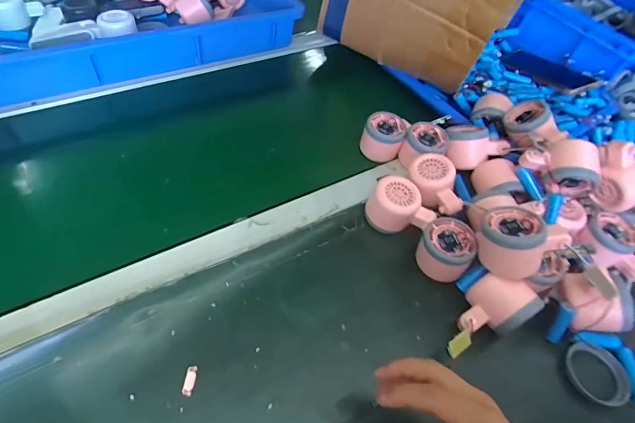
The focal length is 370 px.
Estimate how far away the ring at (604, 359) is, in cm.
38.4
